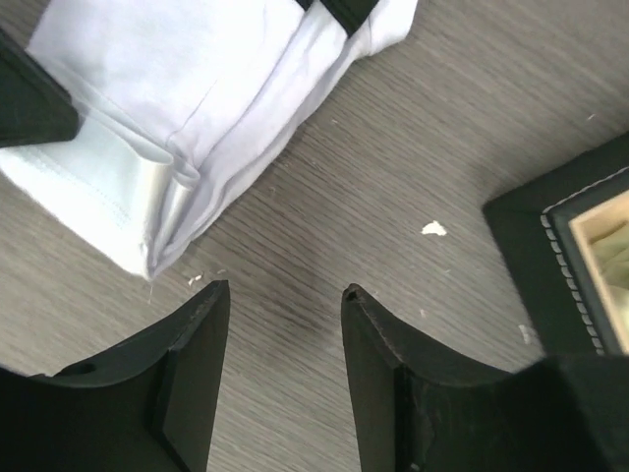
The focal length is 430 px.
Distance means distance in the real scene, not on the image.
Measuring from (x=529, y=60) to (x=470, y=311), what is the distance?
0.11 meters

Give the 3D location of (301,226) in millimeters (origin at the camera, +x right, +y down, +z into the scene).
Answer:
(-6, -4, 182)

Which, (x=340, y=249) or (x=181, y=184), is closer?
(x=181, y=184)

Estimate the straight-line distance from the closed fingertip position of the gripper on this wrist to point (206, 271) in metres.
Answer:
0.05

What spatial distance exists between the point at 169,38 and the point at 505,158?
0.15m

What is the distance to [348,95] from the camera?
17.8 cm

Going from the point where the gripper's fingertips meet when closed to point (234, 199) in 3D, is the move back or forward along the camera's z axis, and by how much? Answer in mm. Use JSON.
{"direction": "forward", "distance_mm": 30}

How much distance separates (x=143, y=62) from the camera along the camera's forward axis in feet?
0.52

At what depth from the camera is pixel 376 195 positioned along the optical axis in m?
0.18

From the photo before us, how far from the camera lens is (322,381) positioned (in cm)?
19.1

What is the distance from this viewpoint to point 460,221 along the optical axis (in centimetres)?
18.9

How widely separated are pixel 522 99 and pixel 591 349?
0.10 meters

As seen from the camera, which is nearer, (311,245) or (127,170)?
(127,170)

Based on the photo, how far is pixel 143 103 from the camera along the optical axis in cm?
16.1

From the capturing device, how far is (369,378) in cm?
9.9

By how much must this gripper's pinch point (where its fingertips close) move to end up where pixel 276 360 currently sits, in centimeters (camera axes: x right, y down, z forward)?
(-0.6, 3.6, 4.0)

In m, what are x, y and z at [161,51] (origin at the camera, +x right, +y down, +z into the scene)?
(-0.059, -0.071, 0.160)

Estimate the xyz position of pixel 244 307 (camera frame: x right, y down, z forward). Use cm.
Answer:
(-3.1, 3.1, 18.4)

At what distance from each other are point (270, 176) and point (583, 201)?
113mm

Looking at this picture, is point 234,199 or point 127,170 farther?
point 234,199

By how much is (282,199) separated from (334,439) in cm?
11.3

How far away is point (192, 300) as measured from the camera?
12.3 cm

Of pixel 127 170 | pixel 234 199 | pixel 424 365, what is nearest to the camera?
pixel 424 365

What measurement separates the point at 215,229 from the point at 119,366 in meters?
0.11

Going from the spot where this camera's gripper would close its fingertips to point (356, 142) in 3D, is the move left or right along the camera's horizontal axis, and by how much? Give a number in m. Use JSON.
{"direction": "right", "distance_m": 0.029}

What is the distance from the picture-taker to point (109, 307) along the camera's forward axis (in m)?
0.18

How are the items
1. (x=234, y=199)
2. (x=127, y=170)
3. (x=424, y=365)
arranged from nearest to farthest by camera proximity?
1. (x=424, y=365)
2. (x=127, y=170)
3. (x=234, y=199)
